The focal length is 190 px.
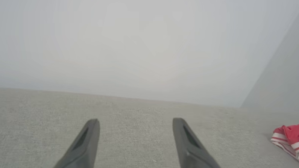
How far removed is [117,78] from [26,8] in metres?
0.27

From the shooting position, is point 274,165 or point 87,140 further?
point 274,165

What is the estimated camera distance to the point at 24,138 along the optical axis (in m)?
0.21

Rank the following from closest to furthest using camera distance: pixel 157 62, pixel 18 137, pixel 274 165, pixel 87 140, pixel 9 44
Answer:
1. pixel 87 140
2. pixel 18 137
3. pixel 274 165
4. pixel 9 44
5. pixel 157 62

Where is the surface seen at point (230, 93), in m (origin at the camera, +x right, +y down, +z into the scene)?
(0.314, 0.039, 0.731)

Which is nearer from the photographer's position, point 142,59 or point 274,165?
point 274,165

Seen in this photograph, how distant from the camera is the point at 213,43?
0.59m

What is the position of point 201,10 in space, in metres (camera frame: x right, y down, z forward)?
(0.141, -0.203, 0.525)

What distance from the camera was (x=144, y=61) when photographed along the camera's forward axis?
54.0 cm

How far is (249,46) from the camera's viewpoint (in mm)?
650

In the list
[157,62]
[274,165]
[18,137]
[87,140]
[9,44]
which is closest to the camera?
[87,140]

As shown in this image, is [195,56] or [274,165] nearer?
[274,165]

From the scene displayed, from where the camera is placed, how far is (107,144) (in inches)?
9.28

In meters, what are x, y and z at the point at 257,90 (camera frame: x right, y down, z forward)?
(0.442, 0.027, 0.779)

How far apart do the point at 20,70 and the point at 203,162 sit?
0.51 metres

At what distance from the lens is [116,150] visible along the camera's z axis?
0.23 m

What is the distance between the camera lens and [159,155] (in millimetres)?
240

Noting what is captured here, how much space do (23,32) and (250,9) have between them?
0.63 meters

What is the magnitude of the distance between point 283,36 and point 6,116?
841 millimetres

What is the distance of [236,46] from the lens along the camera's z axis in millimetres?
631

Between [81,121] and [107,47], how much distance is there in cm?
27.0

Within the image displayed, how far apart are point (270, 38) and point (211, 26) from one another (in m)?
0.26

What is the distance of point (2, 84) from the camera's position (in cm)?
44.1
